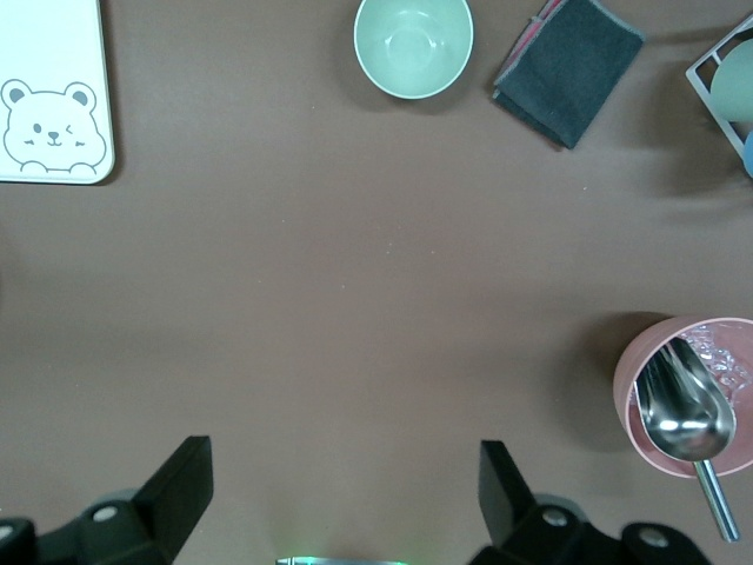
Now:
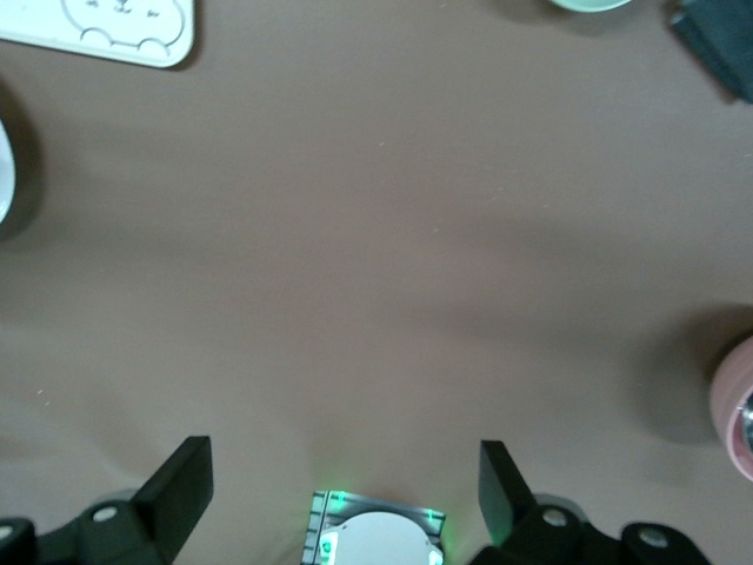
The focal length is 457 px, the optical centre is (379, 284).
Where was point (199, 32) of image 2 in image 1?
[119, 152]
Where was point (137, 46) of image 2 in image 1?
[68, 170]
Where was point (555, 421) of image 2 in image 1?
hidden
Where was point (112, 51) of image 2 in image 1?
[47, 176]
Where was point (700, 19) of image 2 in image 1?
[510, 93]
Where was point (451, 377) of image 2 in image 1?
[384, 420]
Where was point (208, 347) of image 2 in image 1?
[156, 427]
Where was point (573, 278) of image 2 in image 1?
[471, 311]
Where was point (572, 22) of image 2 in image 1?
[417, 107]
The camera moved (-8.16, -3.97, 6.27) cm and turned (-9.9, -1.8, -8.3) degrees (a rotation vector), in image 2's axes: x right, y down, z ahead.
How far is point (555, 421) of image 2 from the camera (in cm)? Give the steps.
In image 1: hidden, so can't triangulate
Depth ~ 58.2 cm
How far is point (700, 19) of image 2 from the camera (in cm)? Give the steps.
In image 1: (510, 93)
Lens distortion: small
Without the rotation = (510, 93) rotated by (9.9, 1.8, 8.3) degrees = (574, 15)
Parallax in x = 574 - 700 = -126 px
Pixels from centre = 574 - 379 = 195 px
Depth = (focal length * move right - pixels from centre * move ahead) / parallax = (457 * (-8.16) - 195 * 6.27) / (-126) = (-3729.12 - 1222.65) / (-126) = -4951.77 / (-126) = 39.3 cm
